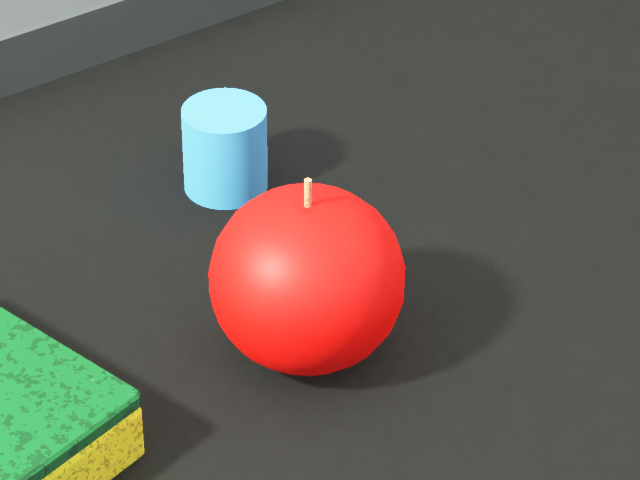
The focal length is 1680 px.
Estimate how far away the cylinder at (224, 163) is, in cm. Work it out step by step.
Real span ≈ 4.7 cm
Opposite edges: (223, 88), (225, 209)
Span in the image = √((225 − 223)² + (209 − 88)²) = 121 px
Depth = focal length × real span / span in the image = 1680 × 4.7 / 121 = 65.3 cm
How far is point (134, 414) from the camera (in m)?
0.524
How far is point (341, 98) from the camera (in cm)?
71.2
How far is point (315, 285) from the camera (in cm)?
53.0
